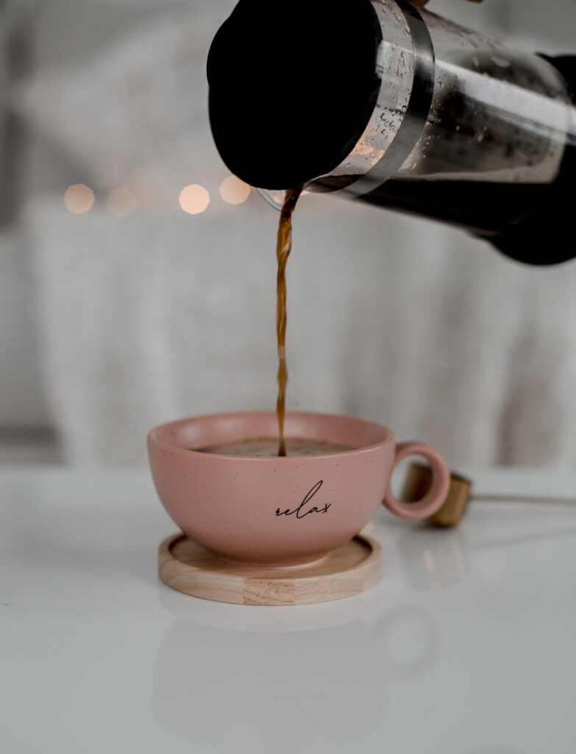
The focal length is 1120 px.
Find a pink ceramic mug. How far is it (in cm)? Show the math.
Location: (281, 486)
Opposite edges: (154, 484), (448, 484)
Size in the image = 448 − 154 = 294 px
Physical size ≈ 13.1 cm
Depth = focal length × physical size / size in the image = 1120 × 13.1 / 294 = 49.9 cm
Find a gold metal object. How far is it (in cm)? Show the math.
Location: (452, 498)
Opposite edges: (406, 476), (465, 509)
Size in the image = √((465 − 406)² + (509 − 476)²) = 68 px
Physical size ≈ 3.7 cm
Depth = focal length × physical size / size in the image = 1120 × 3.7 / 68 = 60.9 cm
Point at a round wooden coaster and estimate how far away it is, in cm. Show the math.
Location: (270, 582)
Opposite edges: (160, 573), (379, 574)
Size in the image = √((379 − 160)² + (574 − 573)²) = 219 px
Physical size ≈ 10.0 cm
Depth = focal length × physical size / size in the image = 1120 × 10.0 / 219 = 51.1 cm
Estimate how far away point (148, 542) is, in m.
0.58
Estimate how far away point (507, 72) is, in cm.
53.7
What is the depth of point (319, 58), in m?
0.47
